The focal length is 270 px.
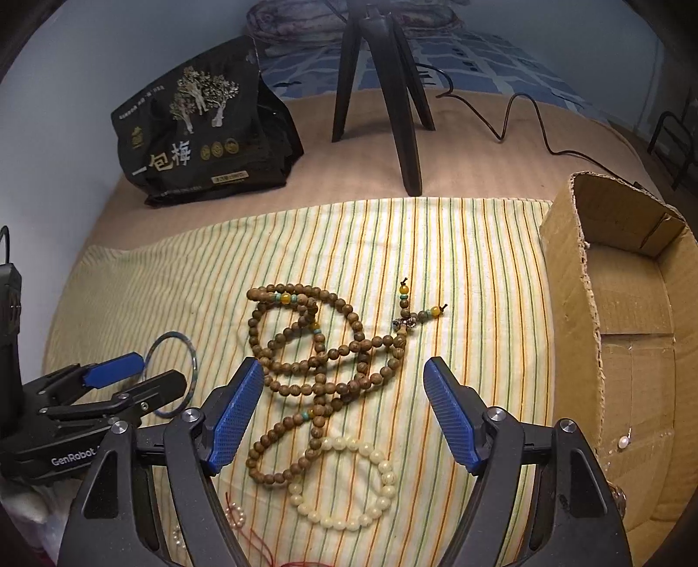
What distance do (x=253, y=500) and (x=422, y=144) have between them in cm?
33.8

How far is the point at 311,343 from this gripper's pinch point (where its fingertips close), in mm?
40

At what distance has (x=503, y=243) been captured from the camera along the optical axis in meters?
0.168

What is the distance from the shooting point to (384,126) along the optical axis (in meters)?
0.270

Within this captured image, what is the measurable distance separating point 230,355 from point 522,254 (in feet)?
0.713

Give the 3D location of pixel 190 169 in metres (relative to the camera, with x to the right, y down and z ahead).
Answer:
(-0.169, -0.133, 0.242)

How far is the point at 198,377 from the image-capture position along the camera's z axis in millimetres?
167

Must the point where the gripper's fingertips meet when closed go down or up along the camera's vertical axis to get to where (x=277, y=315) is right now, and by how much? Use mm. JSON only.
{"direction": "up", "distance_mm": 20}

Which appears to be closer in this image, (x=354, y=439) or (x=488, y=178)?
(x=354, y=439)

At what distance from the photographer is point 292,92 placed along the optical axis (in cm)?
39.3

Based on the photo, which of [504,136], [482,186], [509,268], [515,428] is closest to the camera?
[515,428]

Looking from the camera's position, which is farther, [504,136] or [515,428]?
[504,136]

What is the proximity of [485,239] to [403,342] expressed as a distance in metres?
0.098

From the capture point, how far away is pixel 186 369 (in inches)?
6.75

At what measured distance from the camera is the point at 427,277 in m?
0.167

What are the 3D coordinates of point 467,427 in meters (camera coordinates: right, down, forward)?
(0.037, 0.042, 0.068)

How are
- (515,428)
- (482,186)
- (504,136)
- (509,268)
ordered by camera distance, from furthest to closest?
1. (504,136)
2. (482,186)
3. (509,268)
4. (515,428)

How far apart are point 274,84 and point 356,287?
0.569 meters

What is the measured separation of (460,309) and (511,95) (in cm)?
43.0

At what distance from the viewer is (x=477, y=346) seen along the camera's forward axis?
141 millimetres

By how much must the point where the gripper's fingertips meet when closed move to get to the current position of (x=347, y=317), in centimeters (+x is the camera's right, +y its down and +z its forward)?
(0.2, -1.9, 3.6)

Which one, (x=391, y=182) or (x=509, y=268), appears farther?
(x=391, y=182)

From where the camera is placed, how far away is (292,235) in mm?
206

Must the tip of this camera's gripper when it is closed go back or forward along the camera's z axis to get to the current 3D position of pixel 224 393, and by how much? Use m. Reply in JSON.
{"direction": "back", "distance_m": 0.045}

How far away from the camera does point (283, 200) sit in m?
0.235

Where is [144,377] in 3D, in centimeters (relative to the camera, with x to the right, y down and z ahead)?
(-17.1, 7.5, 17.6)

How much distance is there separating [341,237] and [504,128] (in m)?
0.240
